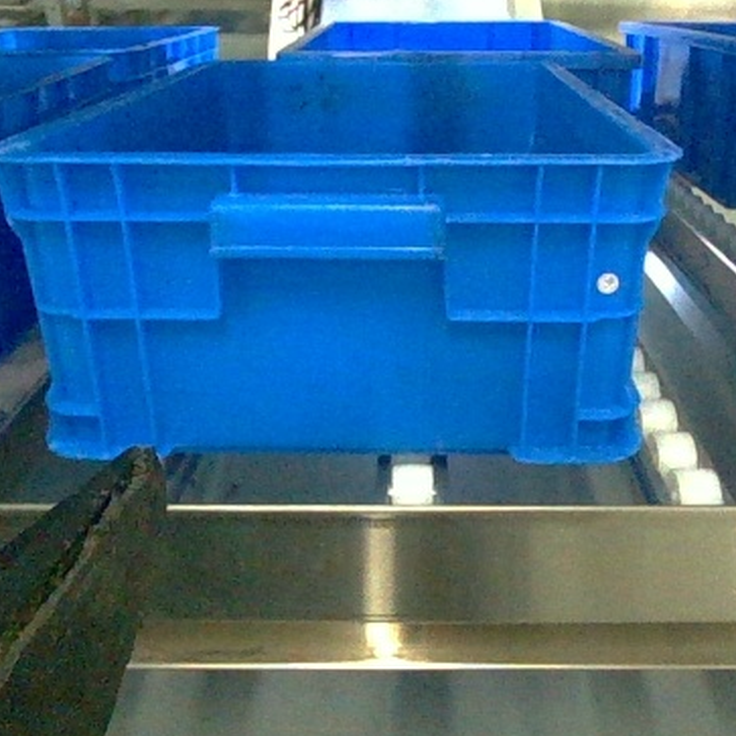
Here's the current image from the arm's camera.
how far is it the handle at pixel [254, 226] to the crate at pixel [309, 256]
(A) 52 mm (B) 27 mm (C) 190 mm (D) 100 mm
B
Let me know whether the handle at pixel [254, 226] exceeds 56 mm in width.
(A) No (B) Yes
A
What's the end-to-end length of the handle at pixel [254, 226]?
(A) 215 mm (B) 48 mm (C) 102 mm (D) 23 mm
C
